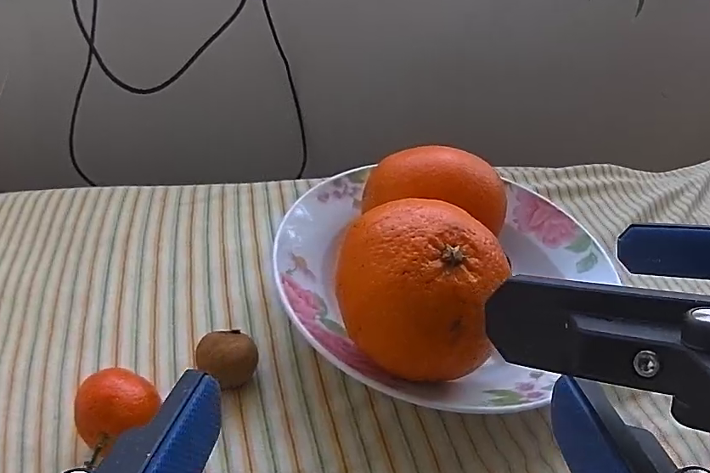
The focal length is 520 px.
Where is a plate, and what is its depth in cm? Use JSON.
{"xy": [540, 238], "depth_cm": 29.5}
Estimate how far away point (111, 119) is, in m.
0.455
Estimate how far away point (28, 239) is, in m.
0.263
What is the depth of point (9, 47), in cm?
37.3
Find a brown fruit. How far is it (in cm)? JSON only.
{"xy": [228, 357], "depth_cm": 20.4}
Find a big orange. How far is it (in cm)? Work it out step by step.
Pixel: (418, 268)
Edges: (397, 376), (438, 201)
Size in pixels = √((438 - 397)² + (376 - 201)²) = 180 px
True size ≈ 6.7 cm
Distance from the camera = focal length × true size / size in pixels = 520 × 6.7 / 180 = 19.4 cm
